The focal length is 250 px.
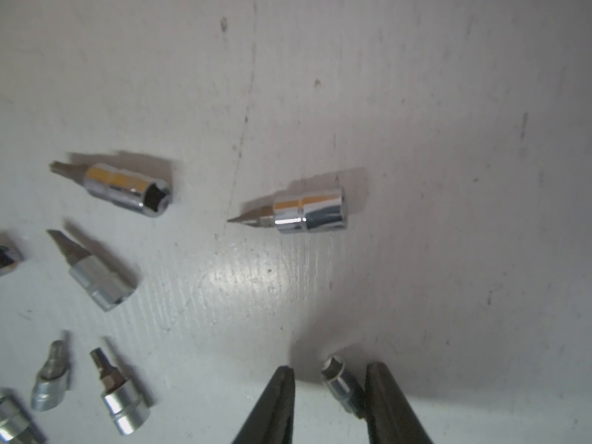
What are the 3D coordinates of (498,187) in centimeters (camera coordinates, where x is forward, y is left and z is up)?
(6.8, -5.8, 0.9)

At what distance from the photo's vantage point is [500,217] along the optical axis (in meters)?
0.07

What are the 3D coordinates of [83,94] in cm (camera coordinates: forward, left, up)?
(7.9, 6.4, 3.6)

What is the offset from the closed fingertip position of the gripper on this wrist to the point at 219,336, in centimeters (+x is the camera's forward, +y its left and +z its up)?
(0.1, 3.7, 1.3)

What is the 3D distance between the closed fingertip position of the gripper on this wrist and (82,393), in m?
0.11

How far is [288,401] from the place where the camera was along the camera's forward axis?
3.11 inches

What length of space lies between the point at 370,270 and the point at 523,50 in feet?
0.22

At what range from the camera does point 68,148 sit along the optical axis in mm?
84

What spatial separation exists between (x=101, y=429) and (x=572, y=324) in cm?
19.5

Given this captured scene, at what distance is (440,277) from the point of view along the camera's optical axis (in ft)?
0.25

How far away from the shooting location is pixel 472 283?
0.08 meters

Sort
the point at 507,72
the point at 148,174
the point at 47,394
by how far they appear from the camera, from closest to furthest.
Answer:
the point at 507,72 < the point at 148,174 < the point at 47,394

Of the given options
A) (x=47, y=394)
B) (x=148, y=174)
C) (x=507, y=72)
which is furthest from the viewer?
(x=47, y=394)

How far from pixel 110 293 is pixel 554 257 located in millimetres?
144

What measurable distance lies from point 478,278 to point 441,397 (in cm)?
4.4

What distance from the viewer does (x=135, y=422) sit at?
106 millimetres

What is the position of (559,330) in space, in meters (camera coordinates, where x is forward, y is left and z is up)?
(0.075, -0.085, -0.032)

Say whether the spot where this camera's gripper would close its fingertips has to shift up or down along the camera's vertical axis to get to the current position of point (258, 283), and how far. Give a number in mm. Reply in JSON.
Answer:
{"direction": "up", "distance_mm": 33}

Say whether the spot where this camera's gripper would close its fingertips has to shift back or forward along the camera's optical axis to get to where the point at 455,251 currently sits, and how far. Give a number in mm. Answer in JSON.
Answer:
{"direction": "back", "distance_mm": 18}

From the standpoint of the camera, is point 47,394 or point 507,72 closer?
point 507,72

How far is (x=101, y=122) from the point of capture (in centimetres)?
8.0

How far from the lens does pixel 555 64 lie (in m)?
0.06

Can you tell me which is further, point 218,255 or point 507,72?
point 218,255

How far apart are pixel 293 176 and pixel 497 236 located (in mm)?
63

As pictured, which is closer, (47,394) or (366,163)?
(366,163)

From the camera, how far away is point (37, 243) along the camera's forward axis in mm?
95

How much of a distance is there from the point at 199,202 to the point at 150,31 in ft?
0.15
